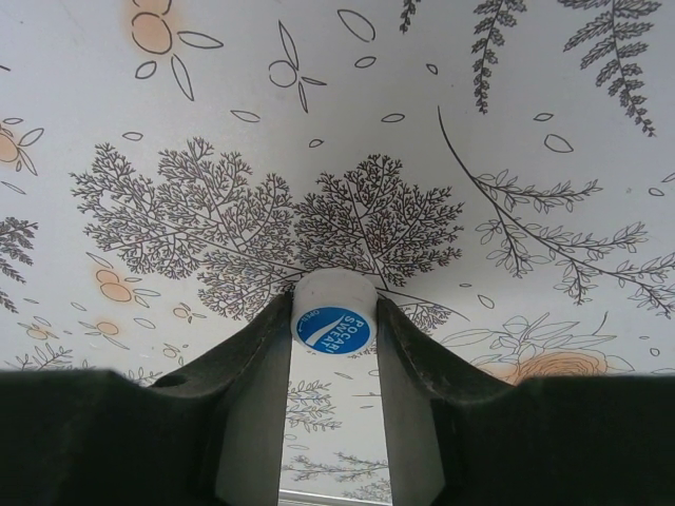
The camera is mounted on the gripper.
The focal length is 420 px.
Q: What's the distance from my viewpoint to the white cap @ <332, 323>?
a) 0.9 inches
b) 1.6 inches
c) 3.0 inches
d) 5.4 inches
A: d)
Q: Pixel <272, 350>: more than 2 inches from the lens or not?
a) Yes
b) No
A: a)
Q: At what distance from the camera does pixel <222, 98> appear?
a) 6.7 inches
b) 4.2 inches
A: b)
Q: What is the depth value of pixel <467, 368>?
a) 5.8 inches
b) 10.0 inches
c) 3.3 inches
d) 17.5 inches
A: c)
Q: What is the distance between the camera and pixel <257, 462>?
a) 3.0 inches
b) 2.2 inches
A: a)
